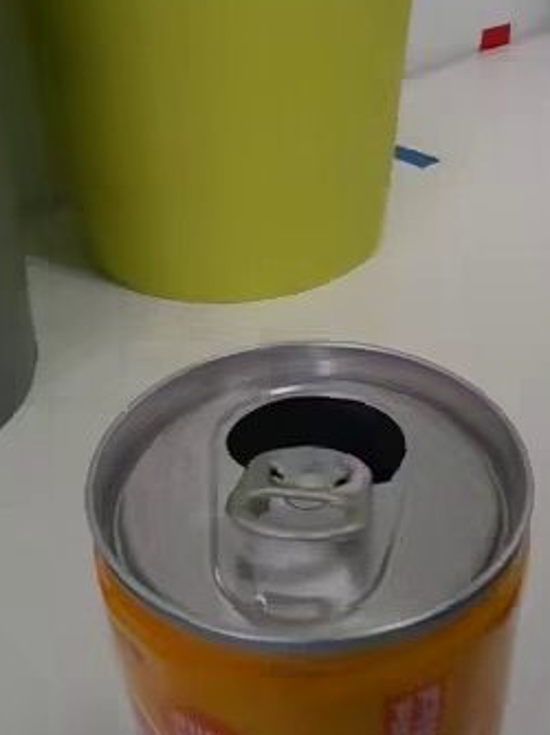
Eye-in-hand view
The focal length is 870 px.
- the can at pixel (311, 656) depth estimate (cm): 9
- pixel (335, 425) depth estimate (cm): 12
- pixel (126, 623) depth estimate (cm): 10
